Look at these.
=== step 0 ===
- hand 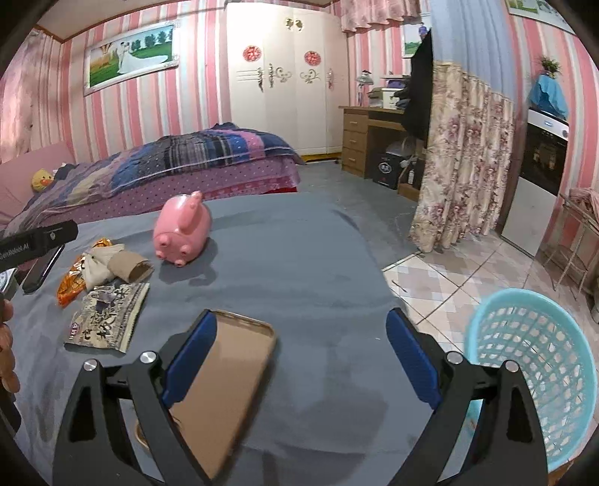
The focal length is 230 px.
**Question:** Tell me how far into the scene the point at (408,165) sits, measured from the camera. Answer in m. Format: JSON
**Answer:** {"estimate_m": 1.77}

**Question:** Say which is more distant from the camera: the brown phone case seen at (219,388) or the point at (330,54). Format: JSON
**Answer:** {"estimate": "point at (330,54)"}

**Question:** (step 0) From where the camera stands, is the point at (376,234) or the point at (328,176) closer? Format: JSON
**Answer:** {"estimate": "point at (376,234)"}

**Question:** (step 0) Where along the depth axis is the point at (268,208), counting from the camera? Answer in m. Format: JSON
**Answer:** {"estimate_m": 0.38}

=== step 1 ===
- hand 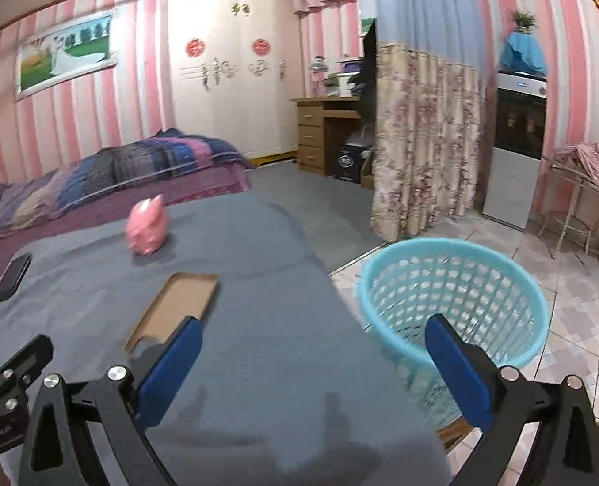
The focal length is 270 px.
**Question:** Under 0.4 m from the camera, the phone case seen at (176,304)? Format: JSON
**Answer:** {"estimate": true}

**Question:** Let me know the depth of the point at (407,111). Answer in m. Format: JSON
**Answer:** {"estimate_m": 0.98}

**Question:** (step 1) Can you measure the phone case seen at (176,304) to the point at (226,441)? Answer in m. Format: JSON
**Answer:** {"estimate_m": 0.18}

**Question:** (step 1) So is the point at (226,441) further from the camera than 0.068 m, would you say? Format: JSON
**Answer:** {"estimate": true}

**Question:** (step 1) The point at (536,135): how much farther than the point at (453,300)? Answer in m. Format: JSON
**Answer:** {"estimate_m": 0.69}

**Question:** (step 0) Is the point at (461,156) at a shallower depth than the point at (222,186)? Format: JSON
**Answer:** {"estimate": true}

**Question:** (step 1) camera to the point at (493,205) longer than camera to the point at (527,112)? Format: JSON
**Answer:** {"estimate": true}

